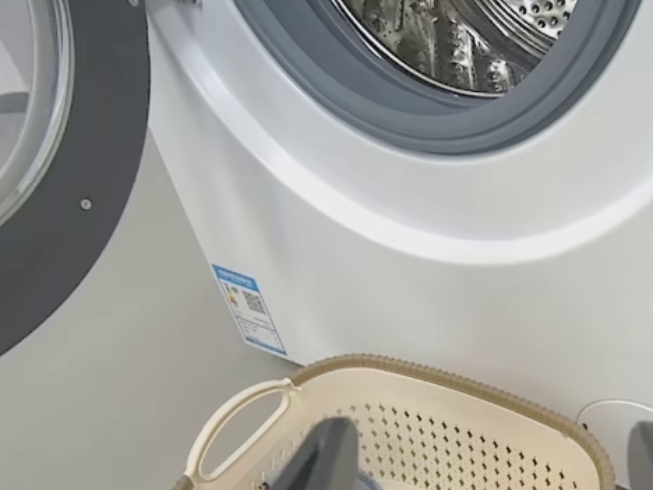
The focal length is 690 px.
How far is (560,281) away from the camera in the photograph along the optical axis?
43.0cm

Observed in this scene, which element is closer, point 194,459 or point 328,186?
point 194,459

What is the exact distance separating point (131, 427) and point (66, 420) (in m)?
0.08

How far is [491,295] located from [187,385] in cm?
40.7

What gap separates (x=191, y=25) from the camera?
56.3cm

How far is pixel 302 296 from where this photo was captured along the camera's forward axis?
643 mm

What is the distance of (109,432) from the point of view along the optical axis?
740 millimetres

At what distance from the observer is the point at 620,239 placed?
383 millimetres

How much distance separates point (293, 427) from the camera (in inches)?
21.48

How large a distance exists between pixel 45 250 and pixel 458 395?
306 millimetres

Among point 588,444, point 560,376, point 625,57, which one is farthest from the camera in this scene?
point 560,376

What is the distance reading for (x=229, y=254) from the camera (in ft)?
2.25

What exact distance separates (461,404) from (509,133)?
8.19 inches

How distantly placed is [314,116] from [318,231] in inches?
3.63

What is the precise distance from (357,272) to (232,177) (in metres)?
0.13

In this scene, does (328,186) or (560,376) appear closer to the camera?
(560,376)

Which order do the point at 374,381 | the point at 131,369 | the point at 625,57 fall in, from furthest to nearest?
the point at 131,369 → the point at 374,381 → the point at 625,57

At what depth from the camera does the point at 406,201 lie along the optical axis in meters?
0.51

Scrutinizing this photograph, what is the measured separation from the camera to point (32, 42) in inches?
19.69

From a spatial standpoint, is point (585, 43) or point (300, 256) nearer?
point (585, 43)

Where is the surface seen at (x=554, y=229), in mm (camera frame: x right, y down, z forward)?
(144, -11, 429)

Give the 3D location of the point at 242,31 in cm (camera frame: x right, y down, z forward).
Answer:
(-5.7, -14.9, 53.2)

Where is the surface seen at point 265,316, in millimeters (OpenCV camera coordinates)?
(-59, 72, 708)
